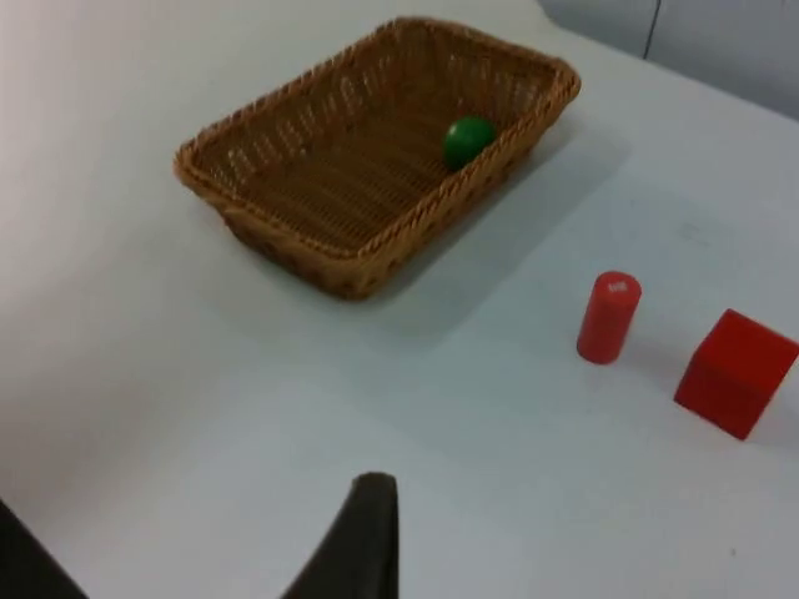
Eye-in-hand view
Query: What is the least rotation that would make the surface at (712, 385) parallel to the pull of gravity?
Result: 2 deg
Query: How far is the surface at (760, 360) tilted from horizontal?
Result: 1 deg
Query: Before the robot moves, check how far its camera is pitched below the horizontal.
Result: 47 deg
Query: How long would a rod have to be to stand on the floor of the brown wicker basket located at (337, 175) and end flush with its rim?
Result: 6 cm
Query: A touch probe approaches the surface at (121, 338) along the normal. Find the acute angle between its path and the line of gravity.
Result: 0 deg
